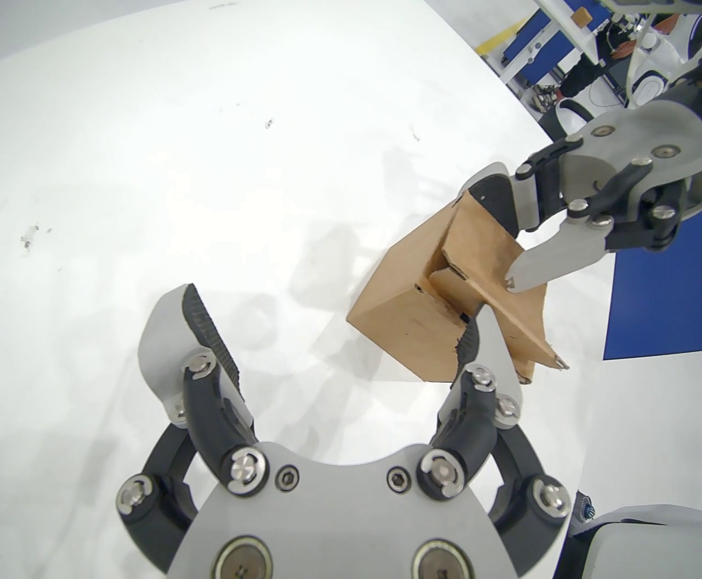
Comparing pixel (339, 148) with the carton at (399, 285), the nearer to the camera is the carton at (399, 285).
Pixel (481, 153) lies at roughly 32 centimeters from the camera.
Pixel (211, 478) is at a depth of 13 centimeters.
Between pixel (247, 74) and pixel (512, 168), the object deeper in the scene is pixel (512, 168).
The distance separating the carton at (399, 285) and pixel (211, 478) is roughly 14 centimeters.
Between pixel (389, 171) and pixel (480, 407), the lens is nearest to pixel (480, 407).
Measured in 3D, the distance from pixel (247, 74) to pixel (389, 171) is 15 centimeters.
